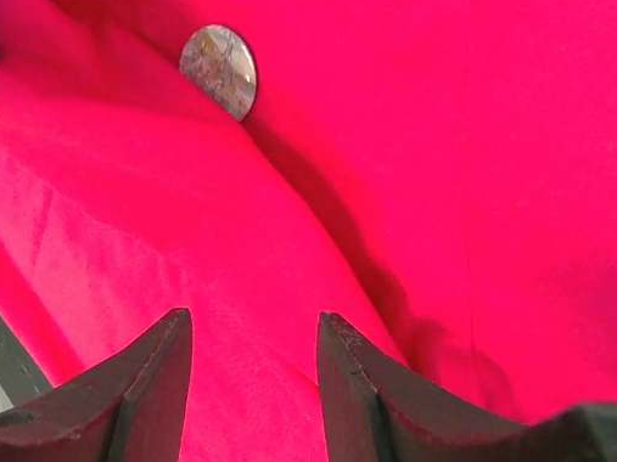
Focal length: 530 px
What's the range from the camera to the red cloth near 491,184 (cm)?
17.5 cm
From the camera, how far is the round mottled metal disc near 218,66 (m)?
0.229 m
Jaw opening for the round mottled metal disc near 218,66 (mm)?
28 mm
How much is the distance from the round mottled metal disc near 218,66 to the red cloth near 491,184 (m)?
0.124 m
